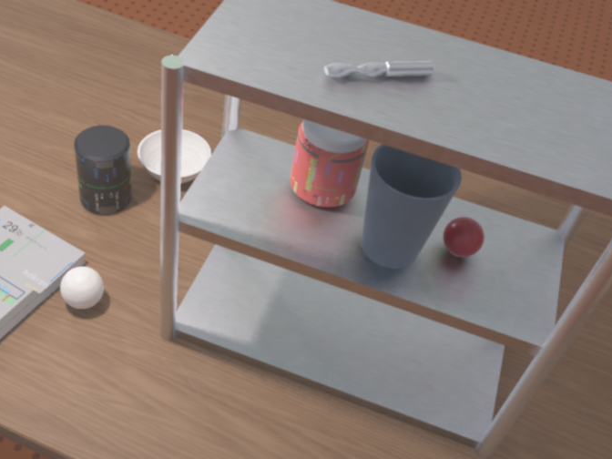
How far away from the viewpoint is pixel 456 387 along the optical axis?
0.937m

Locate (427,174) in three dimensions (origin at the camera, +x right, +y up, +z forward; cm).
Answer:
(12.4, 5.6, 77.5)

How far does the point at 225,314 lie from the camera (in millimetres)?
960

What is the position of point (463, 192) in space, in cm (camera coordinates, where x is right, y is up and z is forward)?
(24.9, 5.9, 121.1)

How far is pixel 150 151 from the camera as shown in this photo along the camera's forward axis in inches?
45.11

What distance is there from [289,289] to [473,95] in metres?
0.417

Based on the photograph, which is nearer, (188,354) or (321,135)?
(321,135)

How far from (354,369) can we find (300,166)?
0.278 meters

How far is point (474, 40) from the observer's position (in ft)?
8.980

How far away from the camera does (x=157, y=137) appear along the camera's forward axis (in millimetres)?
1151

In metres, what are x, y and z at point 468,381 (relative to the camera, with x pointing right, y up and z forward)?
(0.202, -0.188, 0.947)

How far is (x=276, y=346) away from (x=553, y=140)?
0.439 metres

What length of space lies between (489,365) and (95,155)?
1.901 ft

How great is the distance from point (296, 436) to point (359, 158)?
332 millimetres

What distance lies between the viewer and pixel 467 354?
0.974 m

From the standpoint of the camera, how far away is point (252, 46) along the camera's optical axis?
0.684 m

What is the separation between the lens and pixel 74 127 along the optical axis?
1.186 m

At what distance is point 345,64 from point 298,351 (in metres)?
0.407

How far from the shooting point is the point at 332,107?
64.0 cm
